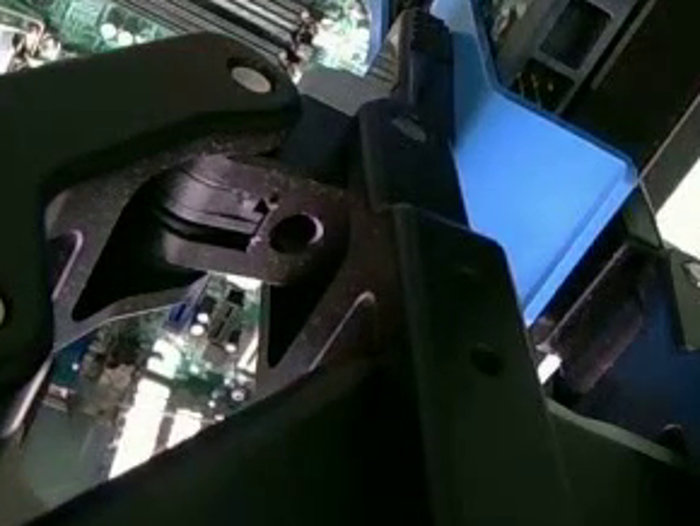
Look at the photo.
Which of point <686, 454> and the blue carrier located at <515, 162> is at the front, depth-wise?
point <686, 454>
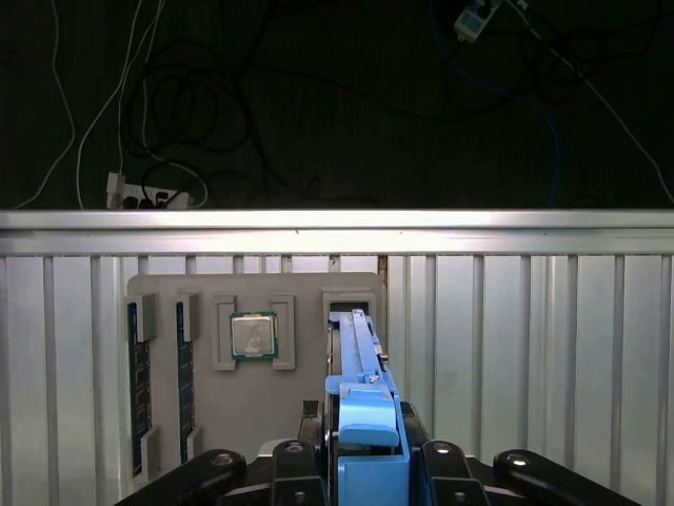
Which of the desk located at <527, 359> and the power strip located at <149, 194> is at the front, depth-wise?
desk
